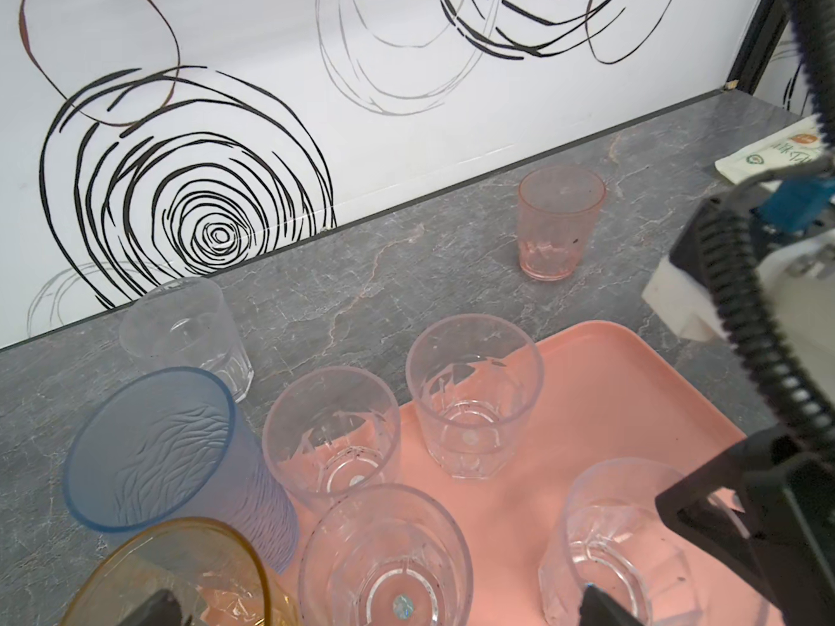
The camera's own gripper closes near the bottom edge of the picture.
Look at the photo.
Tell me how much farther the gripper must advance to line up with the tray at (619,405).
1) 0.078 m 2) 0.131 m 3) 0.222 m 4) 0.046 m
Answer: 3) 0.222 m
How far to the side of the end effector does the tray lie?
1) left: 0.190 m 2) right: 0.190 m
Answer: 2) right: 0.190 m
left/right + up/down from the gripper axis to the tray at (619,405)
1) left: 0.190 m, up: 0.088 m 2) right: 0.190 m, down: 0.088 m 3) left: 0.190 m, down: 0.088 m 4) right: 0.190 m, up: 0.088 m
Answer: 2) right: 0.190 m, down: 0.088 m
